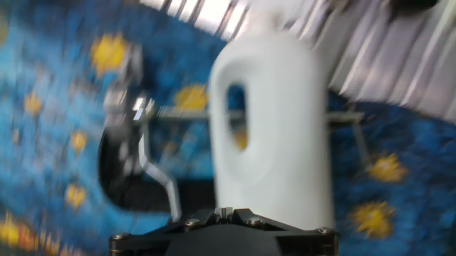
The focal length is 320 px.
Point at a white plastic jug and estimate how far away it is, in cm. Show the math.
Location: (273, 175)
Opposite edges: (210, 125), (325, 118)
Apparent span = sqrt((325 - 210)**2 + (125 - 118)**2) = 115 px
Real span ~ 12.3 cm
Distance from the camera = focal length * real span / apparent span = 320 * 12.3 / 115 = 34.2 cm
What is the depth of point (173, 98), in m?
0.429
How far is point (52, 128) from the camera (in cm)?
43.2
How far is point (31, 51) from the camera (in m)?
0.429
